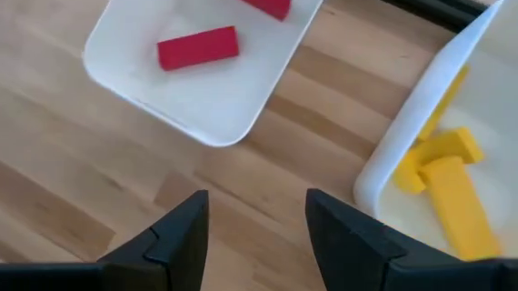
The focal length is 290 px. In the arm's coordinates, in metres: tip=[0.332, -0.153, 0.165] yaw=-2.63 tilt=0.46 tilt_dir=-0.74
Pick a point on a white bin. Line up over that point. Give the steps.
White bin: at (483, 110)
Spot straight below the gripper: (271, 184)
Gap right in the image: about 0.190 m
Gap up in the image: about 0.069 m
Image right, in the arm's axes = (cos(yaw), sin(yaw)) = (cos(-2.63), sin(-2.63)) = (-0.872, -0.490)
Image up, in the arm's axes = (-sin(yaw), cos(yaw)) = (0.490, -0.872)
Move = gap right * image right + gap up * image up = 0.190 * (-0.872, -0.490) + 0.069 * (0.490, -0.872) = (-0.132, -0.153) m
New position = tip + move = (0.332, -0.153) + (-0.132, -0.153) = (0.200, -0.306) m
Length of the move = sqrt((-0.132)^2 + (-0.153)^2) = 0.202 m
Lined up before moving (within 0.02 m)? 0.202 >= 0.02, so no
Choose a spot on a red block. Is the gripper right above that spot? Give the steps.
Red block: at (205, 46)
Spot straight below the gripper: (271, 184)
Gap right in the image: about -0.061 m
Gap up in the image: about 0.129 m
Image right, in the arm's axes = (cos(yaw), sin(yaw)) = (cos(-2.63), sin(-2.63)) = (-0.872, -0.490)
Image up, in the arm's axes = (-sin(yaw), cos(yaw)) = (0.490, -0.872)
Move = gap right * image right + gap up * image up = -0.061 * (-0.872, -0.490) + 0.129 * (0.490, -0.872) = (0.116, -0.083) m
New position = tip + move = (0.332, -0.153) + (0.116, -0.083) = (0.448, -0.236) m
Length of the move = sqrt(0.116^2 + (-0.083)^2) = 0.143 m
Lined up (within 0.02 m)? 0.143 >= 0.02, so no
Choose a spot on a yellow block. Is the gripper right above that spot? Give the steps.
Yellow block: at (473, 239)
Spot straight below the gripper: (271, 184)
Gap right in the image: about 0.169 m
Gap up in the image: about -0.044 m
Image right, in the arm's axes = (cos(yaw), sin(yaw)) = (cos(-2.63), sin(-2.63)) = (-0.872, -0.490)
Image up, in the arm's axes = (-sin(yaw), cos(yaw)) = (0.490, -0.872)
Move = gap right * image right + gap up * image up = 0.169 * (-0.872, -0.490) + (-0.044) * (0.490, -0.872) = (-0.169, -0.044) m
New position = tip + move = (0.332, -0.153) + (-0.169, -0.044) = (0.163, -0.197) m
Length of the move = sqrt((-0.169)^2 + (-0.044)^2) = 0.175 m
Lined up (within 0.02 m)? 0.175 >= 0.02, so no
